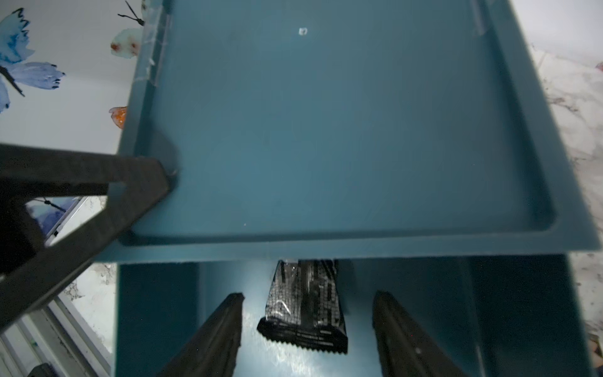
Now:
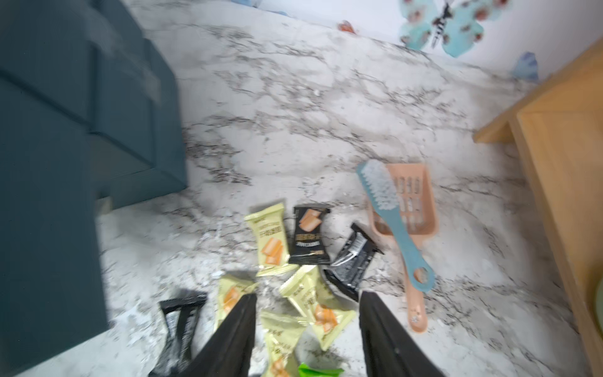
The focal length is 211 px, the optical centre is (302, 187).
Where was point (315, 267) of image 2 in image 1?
out of view
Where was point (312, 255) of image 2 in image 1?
out of view
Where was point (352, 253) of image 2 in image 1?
out of view
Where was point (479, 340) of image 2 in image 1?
out of view
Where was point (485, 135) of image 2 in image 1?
out of view
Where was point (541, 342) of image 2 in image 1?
out of view
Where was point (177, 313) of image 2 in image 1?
out of view
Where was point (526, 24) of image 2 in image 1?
out of view
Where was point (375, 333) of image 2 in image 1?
on the gripper
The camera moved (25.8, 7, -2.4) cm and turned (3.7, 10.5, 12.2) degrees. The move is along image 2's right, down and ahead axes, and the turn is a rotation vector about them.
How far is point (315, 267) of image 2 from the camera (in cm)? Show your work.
Same point in image 1: out of view, so can't triangulate
Depth: about 26.6 cm
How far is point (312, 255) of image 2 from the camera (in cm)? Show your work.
Same point in image 1: out of view, so can't triangulate
Depth: about 25.9 cm
